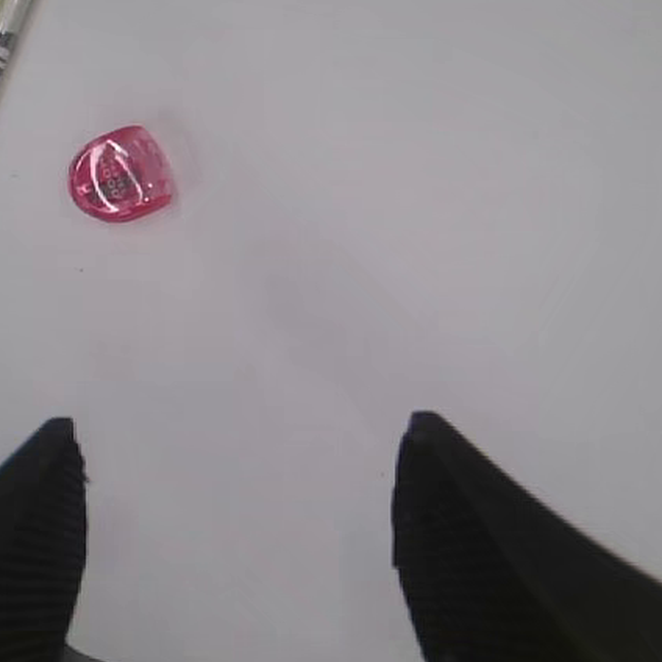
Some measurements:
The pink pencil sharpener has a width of 4cm.
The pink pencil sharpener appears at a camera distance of 32cm.
